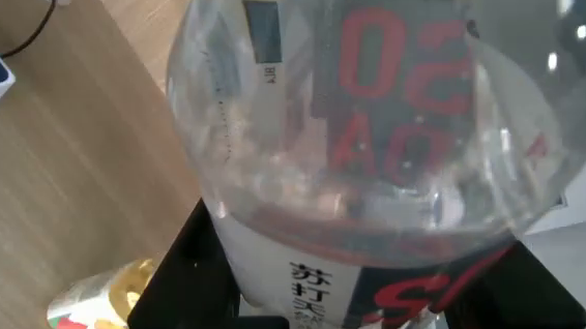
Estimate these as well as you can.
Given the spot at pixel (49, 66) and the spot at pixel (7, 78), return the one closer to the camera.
the spot at pixel (7, 78)
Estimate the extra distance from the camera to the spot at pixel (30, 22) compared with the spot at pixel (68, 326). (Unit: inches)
3.5 inches
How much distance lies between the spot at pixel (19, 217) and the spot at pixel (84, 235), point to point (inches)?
2.9 inches
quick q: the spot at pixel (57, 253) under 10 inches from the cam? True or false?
false
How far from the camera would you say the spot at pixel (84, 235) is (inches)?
16.9 inches
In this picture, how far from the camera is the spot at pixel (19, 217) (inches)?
14.8 inches
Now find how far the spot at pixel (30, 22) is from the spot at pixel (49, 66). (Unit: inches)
2.4 inches
